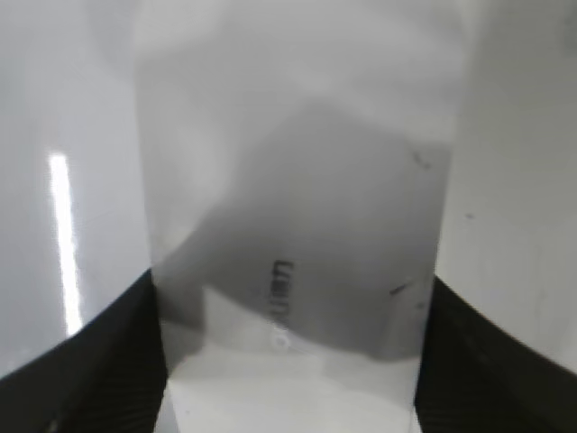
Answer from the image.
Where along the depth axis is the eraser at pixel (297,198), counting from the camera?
0.085 metres.
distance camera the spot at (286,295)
0.092 metres.
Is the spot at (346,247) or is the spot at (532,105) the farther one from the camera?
The spot at (532,105).
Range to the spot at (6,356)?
0.309 metres.
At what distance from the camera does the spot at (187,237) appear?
0.091 metres.
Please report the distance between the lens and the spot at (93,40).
0.261 metres.
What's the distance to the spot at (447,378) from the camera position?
0.087 metres.
